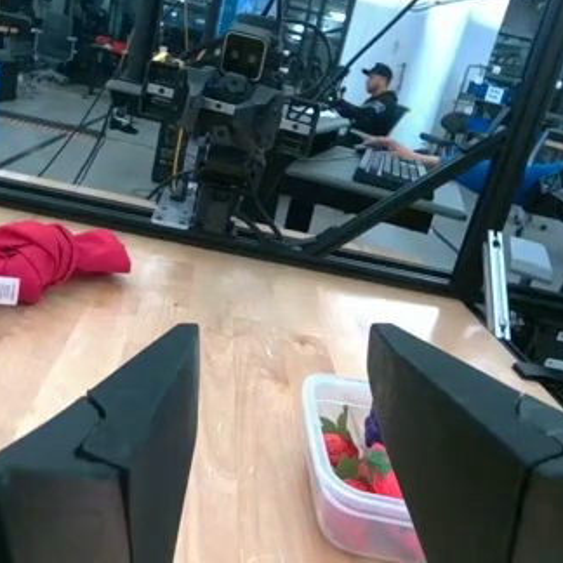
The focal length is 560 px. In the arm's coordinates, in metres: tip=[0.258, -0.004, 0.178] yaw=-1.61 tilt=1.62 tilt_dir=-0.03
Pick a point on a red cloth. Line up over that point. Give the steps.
Red cloth: pixel (30, 251)
Where the gripper would land: below the picture
Error right in the picture: about -0.174 m
Error up in the picture: about 0.388 m
Picture right, in the arm's axes = (cos(yaw), sin(yaw)) = (cos(-1.61), sin(-1.61)) = (-0.039, -0.999)
Picture up, in the arm's axes = (-sin(yaw), cos(yaw)) = (0.999, -0.039)
Move = error right * picture right + error up * picture up = -0.174 * (-0.039, -0.999) + 0.388 * (0.999, -0.039) = (0.394, 0.159) m
Goal = tip + move = (0.258, -0.004) + (0.394, 0.159) = (0.652, 0.155) m
Length of the move = sqrt(0.394^2 + 0.159^2) = 0.425 m
Already lined up (within 0.02 m)? 0.425 >= 0.02, so no
